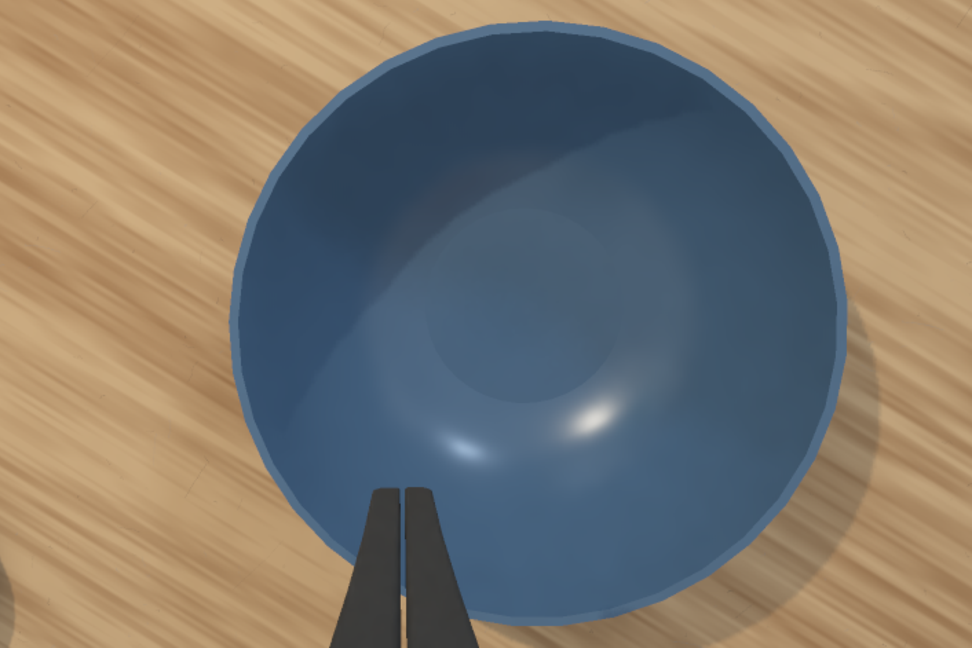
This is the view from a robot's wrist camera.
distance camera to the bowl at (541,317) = 0.347 m.
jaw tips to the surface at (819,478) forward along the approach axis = 0.154 m.
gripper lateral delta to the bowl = 0.055 m to the right.
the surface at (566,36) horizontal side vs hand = Right.
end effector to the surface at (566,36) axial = 0.130 m.
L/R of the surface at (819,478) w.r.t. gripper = Right.
